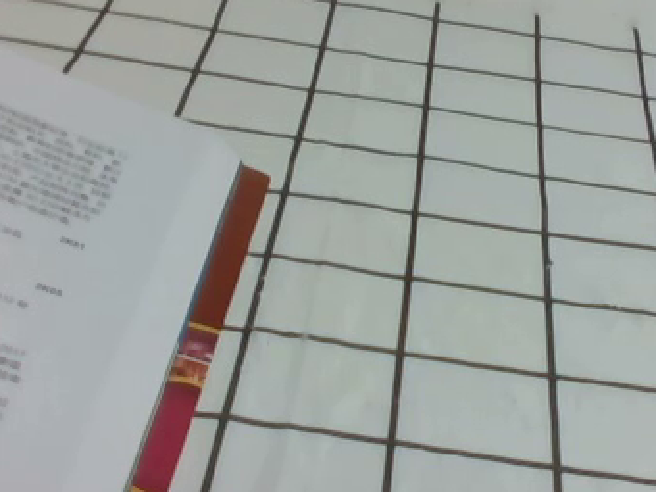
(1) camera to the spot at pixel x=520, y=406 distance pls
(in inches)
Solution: 13.7
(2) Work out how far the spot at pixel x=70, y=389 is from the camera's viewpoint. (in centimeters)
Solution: 31.3
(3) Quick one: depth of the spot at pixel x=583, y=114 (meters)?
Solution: 0.500
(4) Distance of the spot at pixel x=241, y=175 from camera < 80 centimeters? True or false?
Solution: True.
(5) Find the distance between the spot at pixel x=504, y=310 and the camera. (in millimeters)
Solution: 386
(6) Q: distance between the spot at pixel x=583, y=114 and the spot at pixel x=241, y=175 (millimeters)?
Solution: 165
